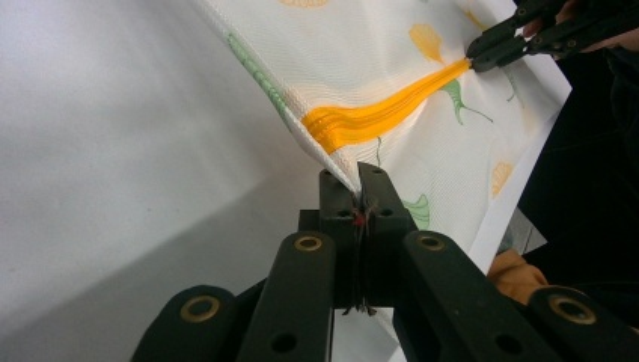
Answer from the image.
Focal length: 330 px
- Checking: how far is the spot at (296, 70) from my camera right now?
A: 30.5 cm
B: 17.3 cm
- B
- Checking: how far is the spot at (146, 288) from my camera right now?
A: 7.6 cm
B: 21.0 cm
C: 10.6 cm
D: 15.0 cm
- C
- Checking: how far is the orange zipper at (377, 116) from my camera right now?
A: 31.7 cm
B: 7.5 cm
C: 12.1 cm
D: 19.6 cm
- D
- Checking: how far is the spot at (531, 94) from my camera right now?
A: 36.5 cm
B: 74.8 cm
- A
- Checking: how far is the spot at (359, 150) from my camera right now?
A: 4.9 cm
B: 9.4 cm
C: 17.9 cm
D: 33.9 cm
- C
